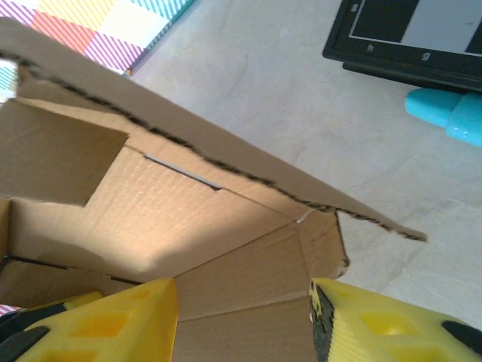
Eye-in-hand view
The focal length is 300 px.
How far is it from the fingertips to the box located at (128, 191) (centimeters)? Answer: Looks like 9.7 cm.
